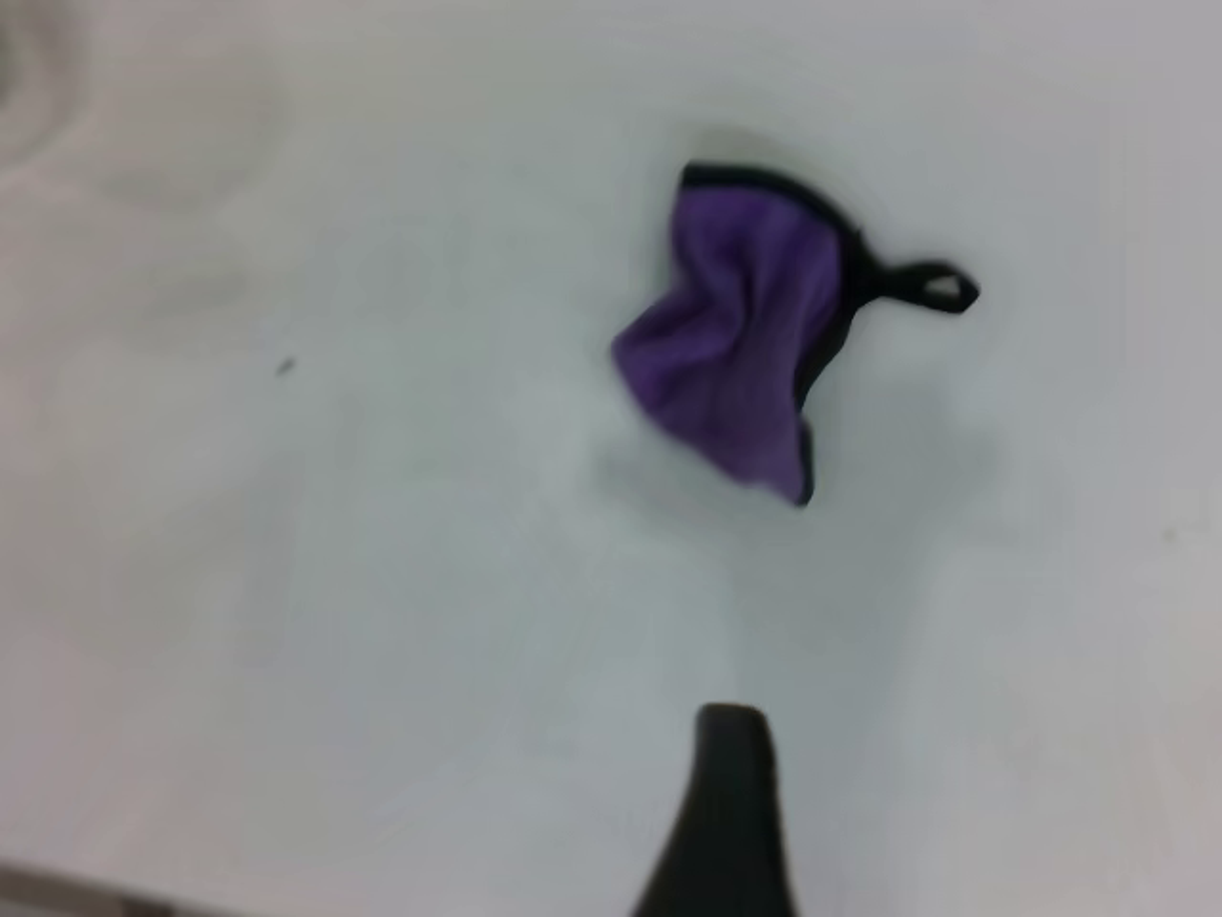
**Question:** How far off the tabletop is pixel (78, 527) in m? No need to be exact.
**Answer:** 0.00 metres.

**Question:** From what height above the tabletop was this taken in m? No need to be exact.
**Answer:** 0.48 metres.

